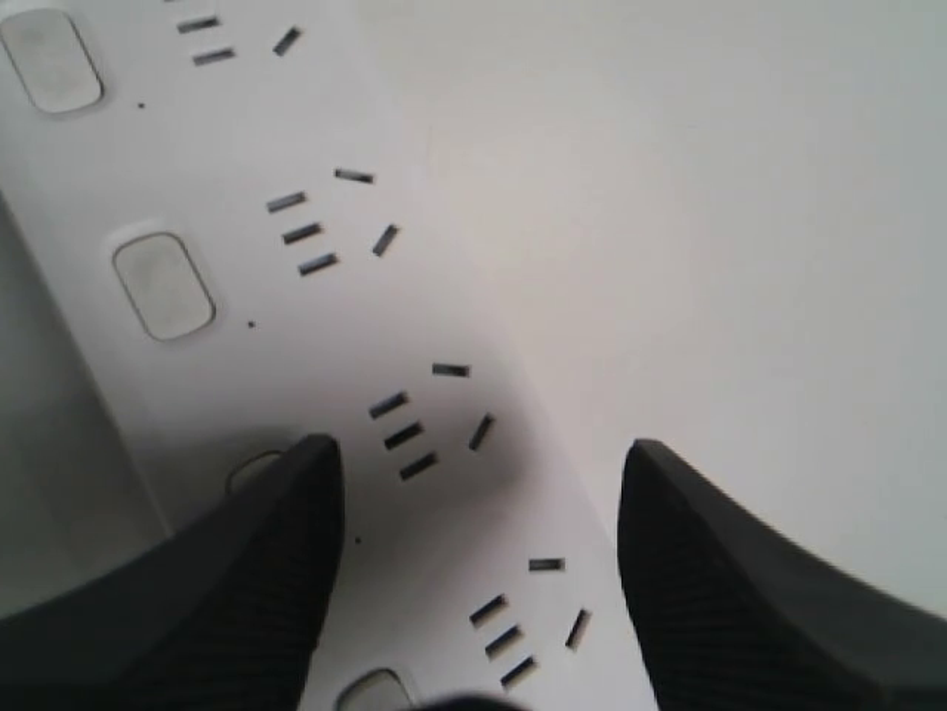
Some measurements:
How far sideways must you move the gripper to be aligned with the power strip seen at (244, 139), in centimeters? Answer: 4.2 centimeters left
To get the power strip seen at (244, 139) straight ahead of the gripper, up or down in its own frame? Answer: up
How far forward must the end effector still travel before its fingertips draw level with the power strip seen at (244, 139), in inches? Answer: 1.3 inches
